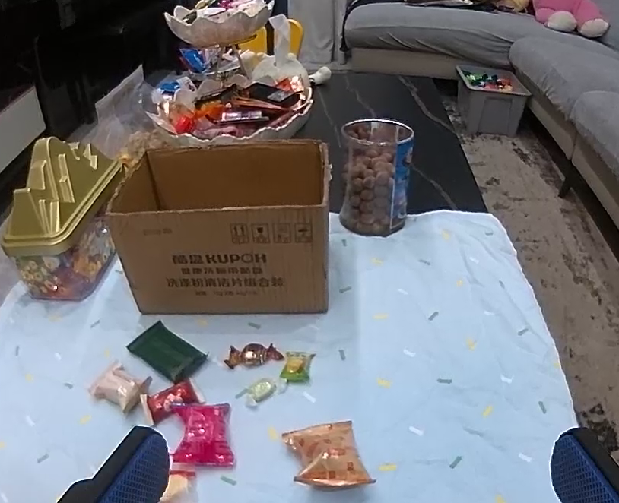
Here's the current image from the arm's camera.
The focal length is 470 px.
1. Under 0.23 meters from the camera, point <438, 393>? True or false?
false
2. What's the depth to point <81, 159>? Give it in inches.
23.5 inches
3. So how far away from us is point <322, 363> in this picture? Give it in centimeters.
48.9 centimeters
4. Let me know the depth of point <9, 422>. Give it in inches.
17.0 inches
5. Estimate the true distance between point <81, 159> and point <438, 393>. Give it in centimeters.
55.0 centimeters
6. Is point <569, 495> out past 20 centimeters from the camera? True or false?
false
